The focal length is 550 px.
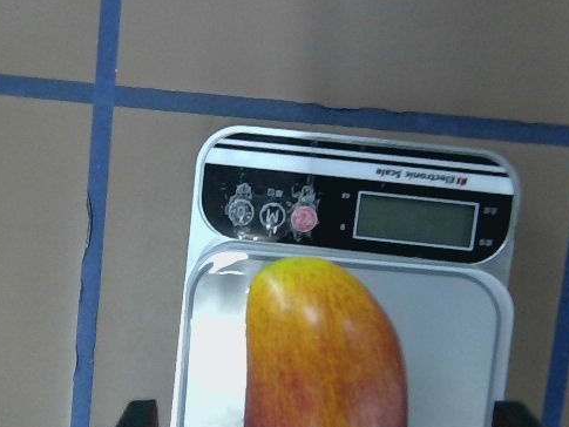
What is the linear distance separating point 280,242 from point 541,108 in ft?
0.469

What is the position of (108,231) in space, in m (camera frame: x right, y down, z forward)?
(-0.089, 0.009, 0.275)

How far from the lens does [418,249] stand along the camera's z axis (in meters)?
0.253

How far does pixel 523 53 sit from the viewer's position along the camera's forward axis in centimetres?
27.0

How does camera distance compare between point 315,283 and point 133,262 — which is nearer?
point 315,283

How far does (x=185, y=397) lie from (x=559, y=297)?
190 mm

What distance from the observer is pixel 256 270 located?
0.246 meters

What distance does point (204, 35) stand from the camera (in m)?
0.269

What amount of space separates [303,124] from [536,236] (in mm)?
128

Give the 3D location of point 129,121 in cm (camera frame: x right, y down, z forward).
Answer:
(-7.6, -4.5, 27.1)

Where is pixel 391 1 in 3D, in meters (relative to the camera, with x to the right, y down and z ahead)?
(0.051, -0.101, 0.268)

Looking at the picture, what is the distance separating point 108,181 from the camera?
273mm

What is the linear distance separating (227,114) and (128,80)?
5.1 centimetres

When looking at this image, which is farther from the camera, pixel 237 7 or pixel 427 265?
pixel 237 7

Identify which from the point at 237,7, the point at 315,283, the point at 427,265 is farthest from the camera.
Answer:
the point at 237,7

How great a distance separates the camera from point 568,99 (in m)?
0.271

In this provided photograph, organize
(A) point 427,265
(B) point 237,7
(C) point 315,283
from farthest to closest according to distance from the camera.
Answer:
(B) point 237,7
(A) point 427,265
(C) point 315,283

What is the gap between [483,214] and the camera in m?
0.252

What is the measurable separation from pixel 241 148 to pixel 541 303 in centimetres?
16.9

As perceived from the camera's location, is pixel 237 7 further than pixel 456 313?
Yes

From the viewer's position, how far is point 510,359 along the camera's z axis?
0.917ft

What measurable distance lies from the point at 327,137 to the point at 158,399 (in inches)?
6.26

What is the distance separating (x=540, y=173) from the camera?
273 mm
